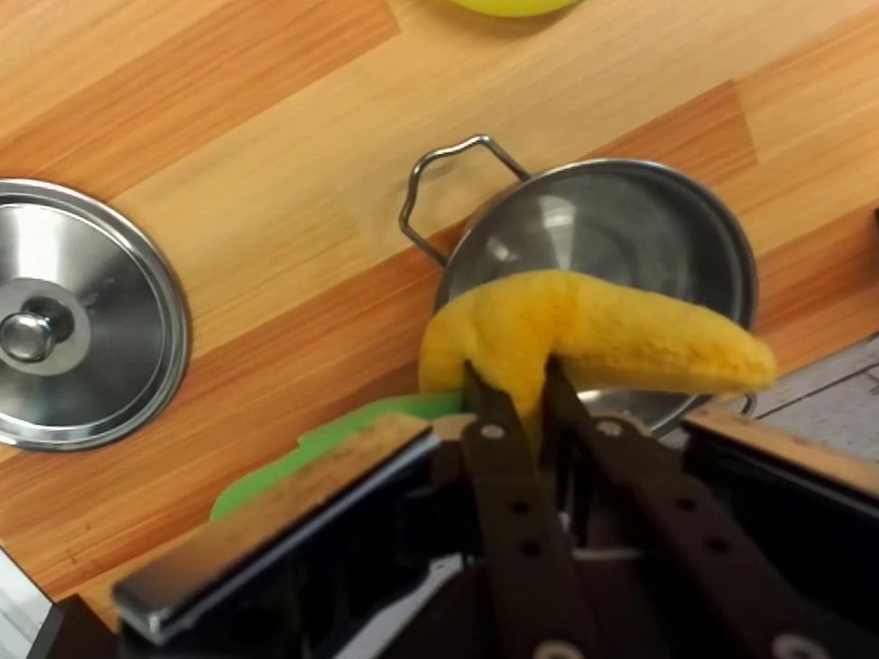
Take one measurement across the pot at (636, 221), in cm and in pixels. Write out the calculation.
True size ≈ 10.6 cm
Edges: (399, 218), (746, 240)
Size in pixels = √((746 − 399)² + (240 − 218)²) = 348 px
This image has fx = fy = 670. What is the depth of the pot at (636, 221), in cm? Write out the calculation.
Distance = focal length × true size ÷ size in pixels = 670 × 10.6 ÷ 348 = 20.4 cm
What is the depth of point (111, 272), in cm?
22.4
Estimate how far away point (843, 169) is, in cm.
22.4
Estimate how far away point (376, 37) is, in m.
0.20
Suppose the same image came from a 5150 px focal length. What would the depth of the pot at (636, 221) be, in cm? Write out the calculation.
Distance = focal length × true size ÷ size in pixels = 5150 × 10.6 ÷ 348 = 156.9 cm
